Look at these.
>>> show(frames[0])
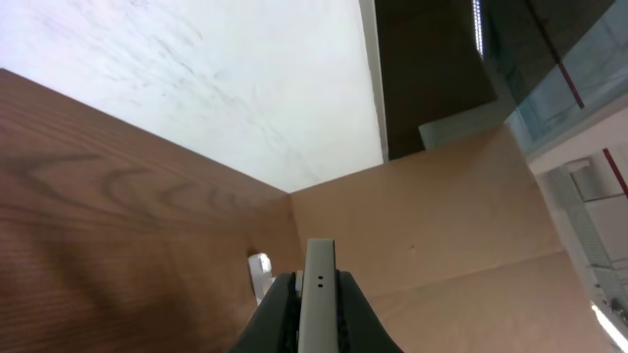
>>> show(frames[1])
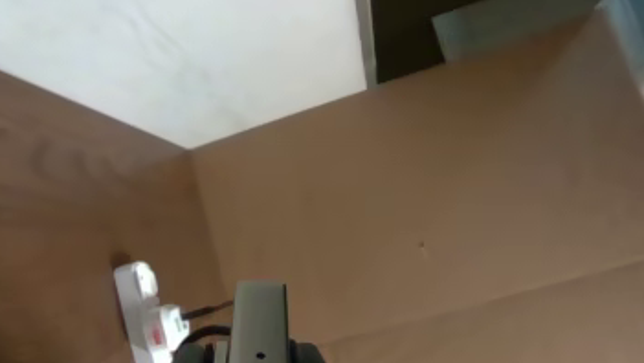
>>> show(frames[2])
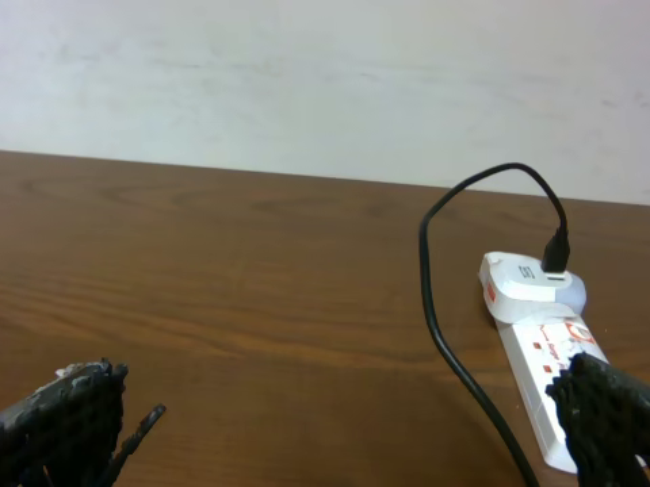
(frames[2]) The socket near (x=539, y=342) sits 313 millimetres from the camera.
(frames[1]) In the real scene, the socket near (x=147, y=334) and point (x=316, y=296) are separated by 457 millimetres, point to point.
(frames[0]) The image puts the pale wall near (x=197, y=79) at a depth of 401 millimetres.
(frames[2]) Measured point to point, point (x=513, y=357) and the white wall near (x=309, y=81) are 402 millimetres apart.
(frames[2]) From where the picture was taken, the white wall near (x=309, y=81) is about 551 millimetres away.
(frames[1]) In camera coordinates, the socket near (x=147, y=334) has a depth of 649 millimetres.
